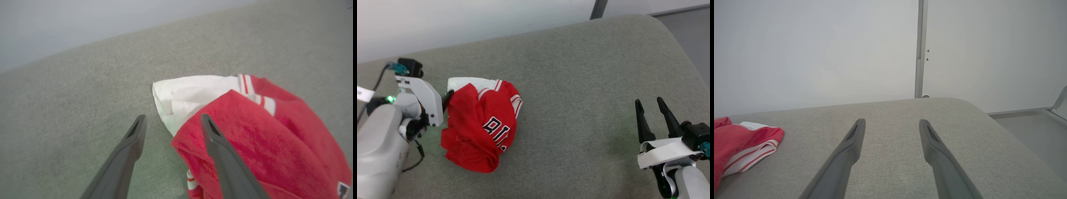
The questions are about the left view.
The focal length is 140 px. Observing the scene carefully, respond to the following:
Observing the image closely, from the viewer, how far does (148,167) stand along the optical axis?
0.142 m

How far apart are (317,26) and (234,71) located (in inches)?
11.50

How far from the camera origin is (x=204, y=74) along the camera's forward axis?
19.3cm

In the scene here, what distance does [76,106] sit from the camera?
163 mm

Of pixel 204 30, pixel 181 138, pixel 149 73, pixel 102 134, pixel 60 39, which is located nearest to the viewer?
pixel 181 138

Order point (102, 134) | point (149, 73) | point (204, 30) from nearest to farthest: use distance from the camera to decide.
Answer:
point (102, 134) < point (149, 73) < point (204, 30)

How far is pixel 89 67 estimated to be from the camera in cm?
18.8

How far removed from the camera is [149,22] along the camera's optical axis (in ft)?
1.198

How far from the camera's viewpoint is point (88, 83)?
0.177 metres

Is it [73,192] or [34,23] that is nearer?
[73,192]

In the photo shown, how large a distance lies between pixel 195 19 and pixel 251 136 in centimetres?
23.1

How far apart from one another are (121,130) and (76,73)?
4.15 inches

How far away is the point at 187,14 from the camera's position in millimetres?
403

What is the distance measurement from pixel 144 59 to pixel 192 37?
0.093 meters

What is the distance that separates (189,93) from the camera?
0.560 ft

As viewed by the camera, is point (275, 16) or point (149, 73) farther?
point (275, 16)

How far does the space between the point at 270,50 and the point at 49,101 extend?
34.1cm

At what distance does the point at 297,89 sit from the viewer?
0.660ft

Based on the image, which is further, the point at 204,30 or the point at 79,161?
the point at 204,30

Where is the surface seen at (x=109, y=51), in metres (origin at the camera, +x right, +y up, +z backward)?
(-0.100, 0.068, -0.205)

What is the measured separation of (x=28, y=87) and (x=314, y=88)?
424 mm

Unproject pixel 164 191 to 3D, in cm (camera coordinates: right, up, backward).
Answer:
(-1.1, -9.7, -13.5)

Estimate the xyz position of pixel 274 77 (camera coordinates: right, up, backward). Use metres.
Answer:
(0.153, 0.029, -0.204)
